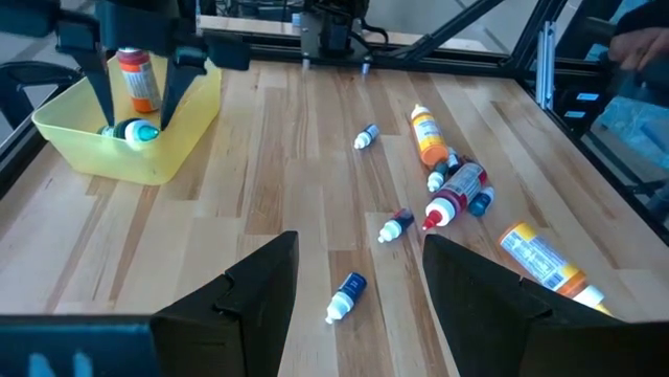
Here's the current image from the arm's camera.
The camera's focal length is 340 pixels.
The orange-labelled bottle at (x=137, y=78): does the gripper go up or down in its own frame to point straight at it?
It's up.
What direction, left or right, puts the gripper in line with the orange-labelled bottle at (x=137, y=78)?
The orange-labelled bottle at (x=137, y=78)? left.
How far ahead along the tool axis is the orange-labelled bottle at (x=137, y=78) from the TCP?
Looks like 0.336 m.
